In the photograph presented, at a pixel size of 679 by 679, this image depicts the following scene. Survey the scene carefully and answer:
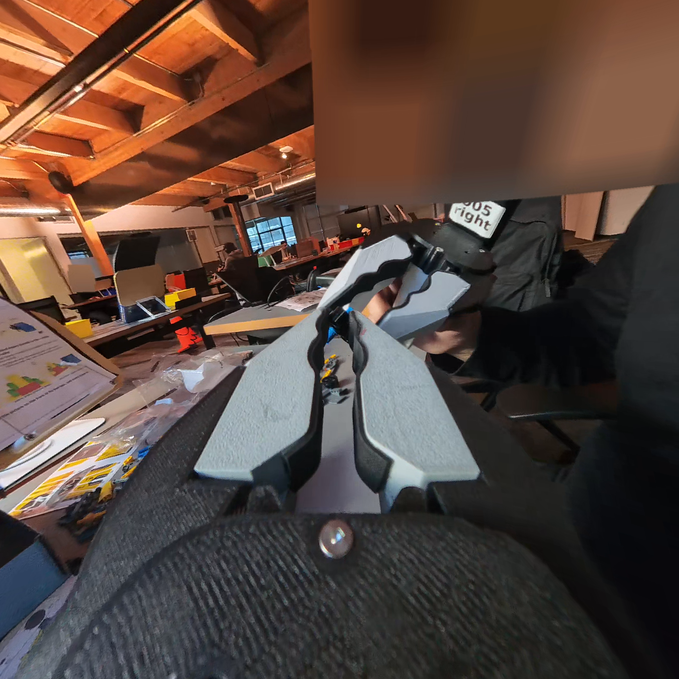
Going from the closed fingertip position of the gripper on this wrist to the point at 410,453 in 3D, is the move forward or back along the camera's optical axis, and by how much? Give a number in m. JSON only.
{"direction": "back", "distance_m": 0.084}

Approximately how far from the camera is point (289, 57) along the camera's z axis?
347.6 cm

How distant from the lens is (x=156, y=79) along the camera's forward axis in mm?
3584

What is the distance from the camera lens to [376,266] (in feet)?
0.610

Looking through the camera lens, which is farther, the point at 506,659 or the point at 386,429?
the point at 386,429

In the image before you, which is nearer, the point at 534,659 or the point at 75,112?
the point at 534,659

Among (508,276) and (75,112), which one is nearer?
(508,276)

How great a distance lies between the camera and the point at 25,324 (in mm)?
565

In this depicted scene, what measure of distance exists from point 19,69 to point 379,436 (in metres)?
5.728

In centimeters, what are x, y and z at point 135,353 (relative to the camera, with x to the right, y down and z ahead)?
(-302.3, 21.3, 423.1)

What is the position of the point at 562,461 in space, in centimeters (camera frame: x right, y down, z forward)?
(81.0, 44.2, 103.3)

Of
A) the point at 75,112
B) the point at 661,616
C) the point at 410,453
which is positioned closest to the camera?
the point at 410,453

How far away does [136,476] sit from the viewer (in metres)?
0.063

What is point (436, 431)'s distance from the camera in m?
0.074

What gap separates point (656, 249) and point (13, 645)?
0.604 m

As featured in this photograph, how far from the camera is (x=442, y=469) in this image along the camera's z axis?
0.213 ft

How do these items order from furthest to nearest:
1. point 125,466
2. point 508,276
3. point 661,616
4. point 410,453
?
point 508,276
point 125,466
point 661,616
point 410,453

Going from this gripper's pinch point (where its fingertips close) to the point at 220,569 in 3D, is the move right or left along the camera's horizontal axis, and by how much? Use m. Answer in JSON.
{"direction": "left", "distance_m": 0.019}

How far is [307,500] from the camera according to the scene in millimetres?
304

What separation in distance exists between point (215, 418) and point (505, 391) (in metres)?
0.506

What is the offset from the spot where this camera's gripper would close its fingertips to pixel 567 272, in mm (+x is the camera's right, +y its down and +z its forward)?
(799, -221, 847)

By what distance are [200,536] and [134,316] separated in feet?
7.856

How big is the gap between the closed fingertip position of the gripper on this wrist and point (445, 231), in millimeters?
142

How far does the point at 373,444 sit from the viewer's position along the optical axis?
0.070 m

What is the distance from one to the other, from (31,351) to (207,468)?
0.726 m

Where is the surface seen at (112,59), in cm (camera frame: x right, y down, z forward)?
(-223.5, -276.5, 281.1)

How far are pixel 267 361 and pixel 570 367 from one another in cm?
37.5
